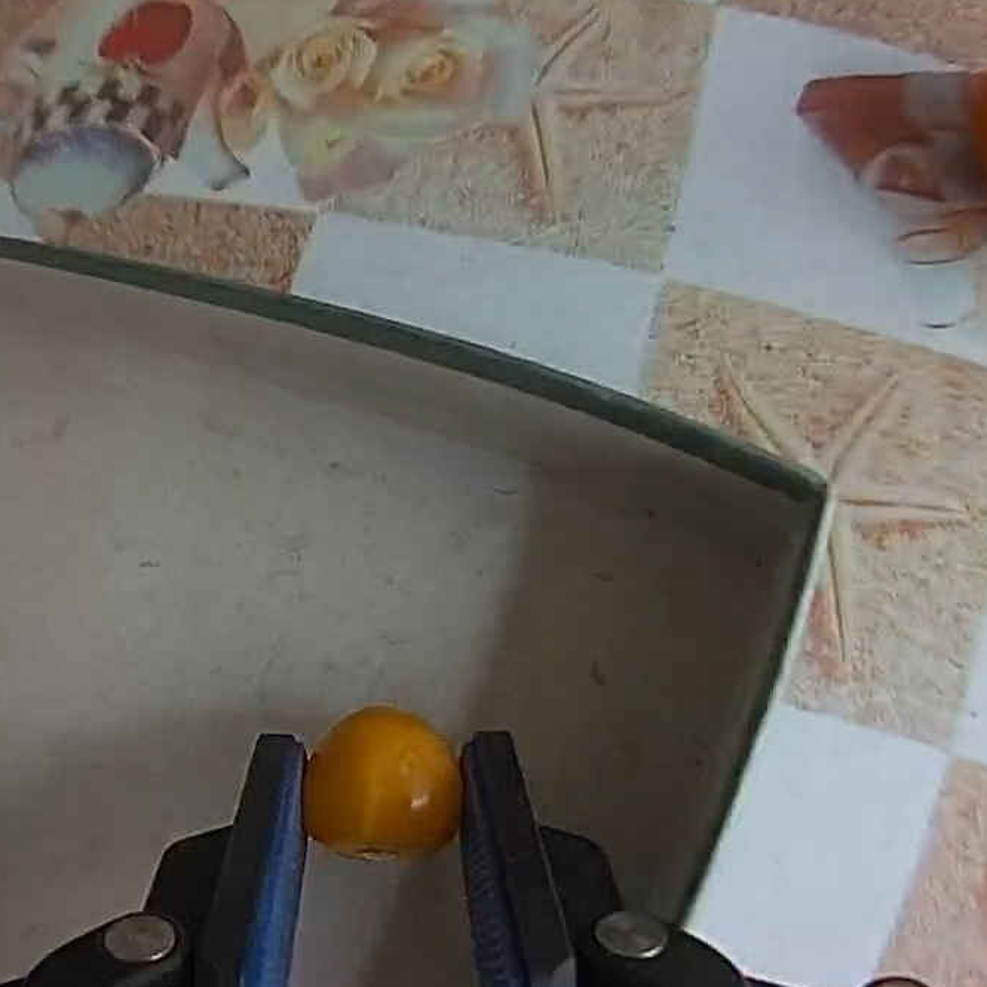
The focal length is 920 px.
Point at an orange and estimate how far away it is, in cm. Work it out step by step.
Position in the image: (379, 791)
Edges: (382, 707), (382, 858)
Size in the image = 858 - 707 = 151 px
True size ≈ 2.0 cm
Distance = focal length · true size / size in the image = 920 · 2.0 / 151 = 12.2 cm
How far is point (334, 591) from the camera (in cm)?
15.0
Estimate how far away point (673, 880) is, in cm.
12.4
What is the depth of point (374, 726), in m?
0.117
